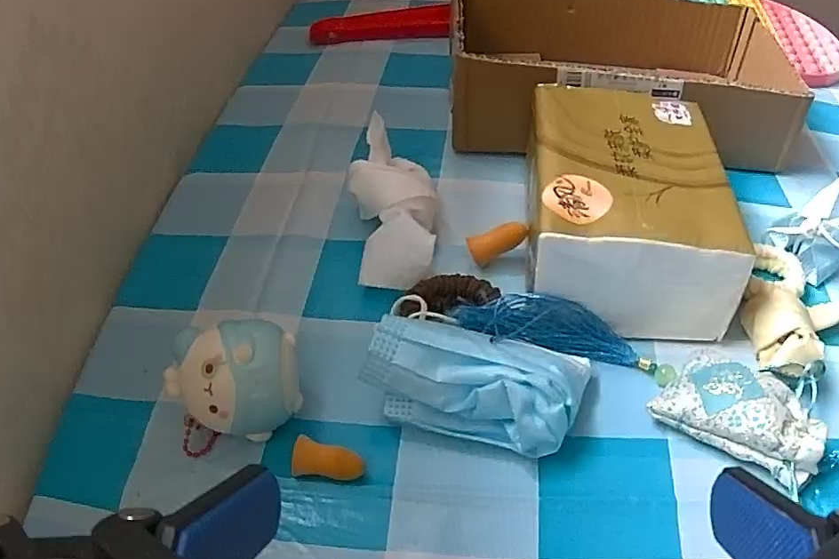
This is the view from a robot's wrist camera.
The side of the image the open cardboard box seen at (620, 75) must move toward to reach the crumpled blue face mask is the left.
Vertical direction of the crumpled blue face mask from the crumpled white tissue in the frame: down
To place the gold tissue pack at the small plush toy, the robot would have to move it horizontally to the left in the image.
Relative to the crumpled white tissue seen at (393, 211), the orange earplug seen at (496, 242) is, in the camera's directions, 51 mm to the right, 16 mm down and 1 mm forward.
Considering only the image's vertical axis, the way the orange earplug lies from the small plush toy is up.
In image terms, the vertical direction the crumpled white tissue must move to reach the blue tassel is down.
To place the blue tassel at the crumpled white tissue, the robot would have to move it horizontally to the left in the image.
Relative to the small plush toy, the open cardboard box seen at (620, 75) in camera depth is farther.
